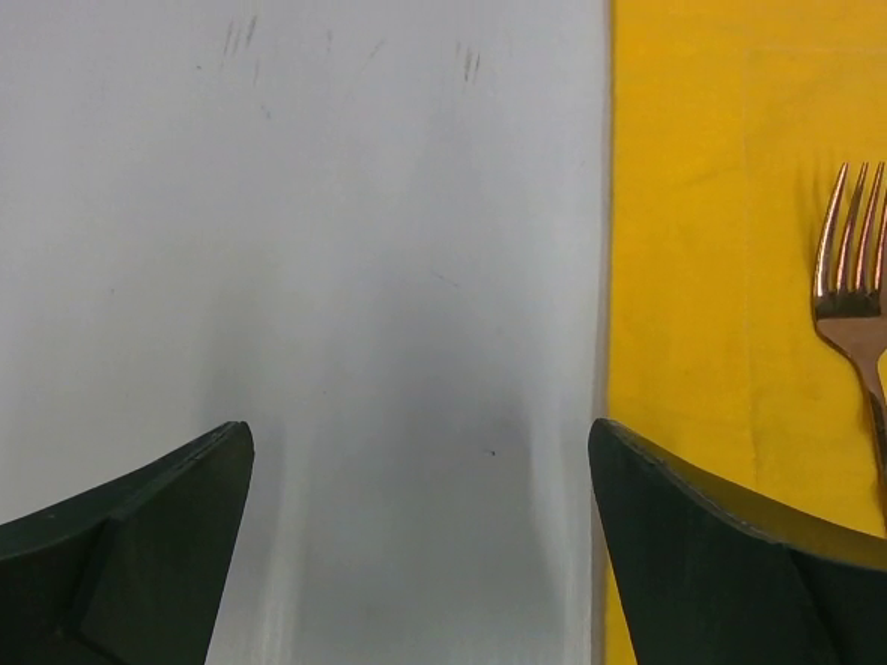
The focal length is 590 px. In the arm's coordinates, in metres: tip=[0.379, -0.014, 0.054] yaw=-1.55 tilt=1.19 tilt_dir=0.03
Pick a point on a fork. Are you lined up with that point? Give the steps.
Fork: pixel (857, 288)
Spot straight below the gripper: (422, 460)
Gap right in the image ≈ 0.140 m
Gap up in the image ≈ 0.053 m
Image right, in the arm's axes = (cos(yaw), sin(yaw)) = (cos(-1.55), sin(-1.55)) = (0.021, -1.000)
Image up, in the arm's axes = (-sin(yaw), cos(yaw)) = (1.000, 0.021)
Move = gap right · image right + gap up · image up = 0.140 · (0.021, -1.000) + 0.053 · (1.000, 0.021) = (0.056, -0.139) m
Goal = tip + move = (0.379, -0.014) + (0.056, -0.139) = (0.435, -0.153) m
Length of the move = √(0.056² + (-0.139)²) = 0.150 m
Lined up (within 0.02 m)? 0.150 ≥ 0.02, so no
